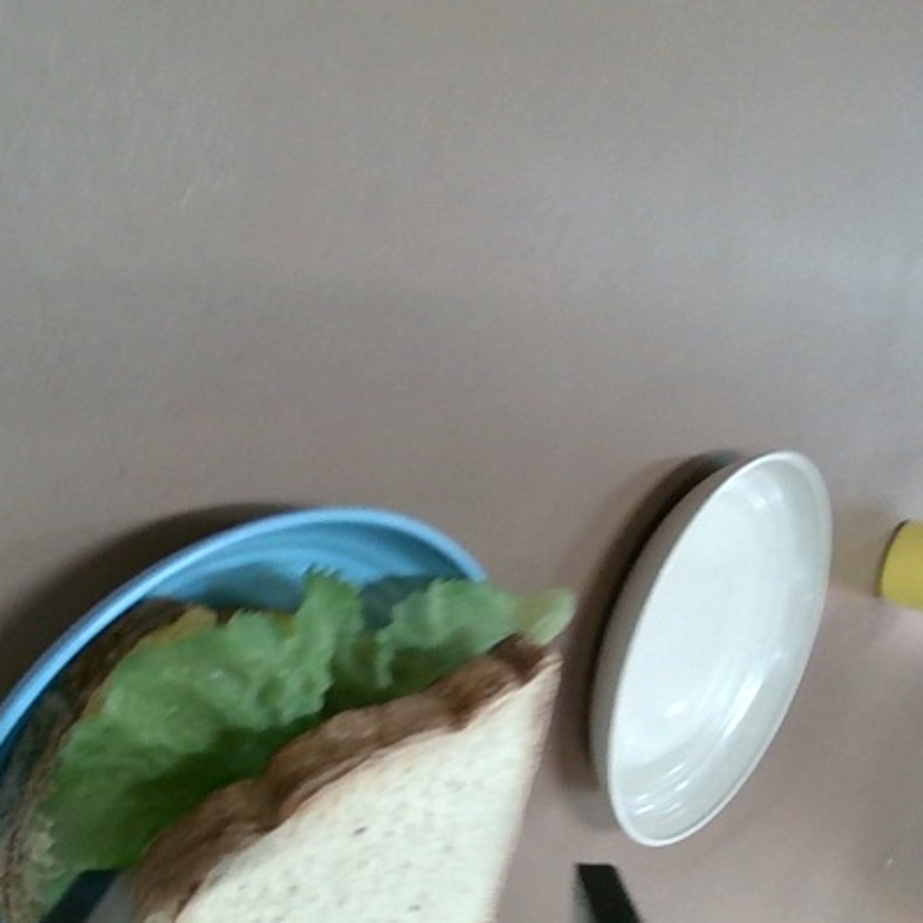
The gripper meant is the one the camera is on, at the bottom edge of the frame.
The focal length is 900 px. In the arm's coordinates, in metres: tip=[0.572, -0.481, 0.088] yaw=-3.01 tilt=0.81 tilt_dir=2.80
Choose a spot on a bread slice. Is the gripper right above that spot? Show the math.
Bread slice: pixel (328, 880)
Spot straight below the gripper: (280, 838)
Offset right in the picture ≈ 0.011 m
Offset up in the picture ≈ -0.019 m
Picture right, in the arm's axes = (cos(yaw), sin(yaw)) = (cos(-3.01), sin(-3.01)) = (-0.991, -0.131)
Picture up, in the arm's axes = (-sin(yaw), cos(yaw)) = (0.131, -0.991)
Move = offset right × picture right + offset up × picture up = 0.011 × (-0.991, -0.131) + (-0.019) × (0.131, -0.991) = (-0.013, 0.017) m
Target = tip + move = (0.572, -0.481) + (-0.013, 0.017) = (0.559, -0.464) m
Distance to move = √((-0.013)² + 0.017²) = 0.021 m
Lined up (within 0.02 m)? 0.021 ≥ 0.02, so no
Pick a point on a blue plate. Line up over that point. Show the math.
Blue plate: pixel (246, 567)
Spot straight below the gripper: (280, 838)
Offset right in the picture ≈ 0.040 m (measured in the arm's xy plane; from this camera angle, the point appears left of the landing spot)
Offset up in the picture ≈ 0.024 m
Picture right, in the arm's axes = (cos(yaw), sin(yaw)) = (cos(-3.01), sin(-3.01)) = (-0.991, -0.131)
Picture up, in the arm's axes = (-sin(yaw), cos(yaw)) = (0.131, -0.991)
Move = offset right × picture right + offset up × picture up = 0.040 × (-0.991, -0.131) + 0.024 × (0.131, -0.991) = (-0.036, -0.029) m
Target = tip + move = (0.572, -0.481) + (-0.036, -0.029) = (0.536, -0.510) m
Distance to move = √((-0.036)² + (-0.029)²) = 0.046 m
Lined up already (within 0.02 m)? 0.046 ≥ 0.02, so no
